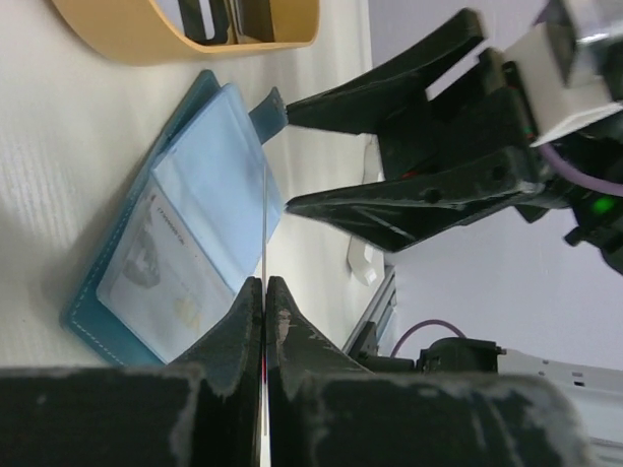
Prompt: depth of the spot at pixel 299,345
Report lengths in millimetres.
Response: 88 millimetres

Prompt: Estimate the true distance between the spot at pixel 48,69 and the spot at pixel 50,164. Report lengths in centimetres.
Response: 3.3 centimetres

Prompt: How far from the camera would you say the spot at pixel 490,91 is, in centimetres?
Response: 24.7 centimetres

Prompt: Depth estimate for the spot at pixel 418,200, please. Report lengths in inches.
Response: 9.3 inches

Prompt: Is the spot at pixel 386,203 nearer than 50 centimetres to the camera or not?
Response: yep

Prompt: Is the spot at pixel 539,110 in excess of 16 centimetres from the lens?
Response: yep

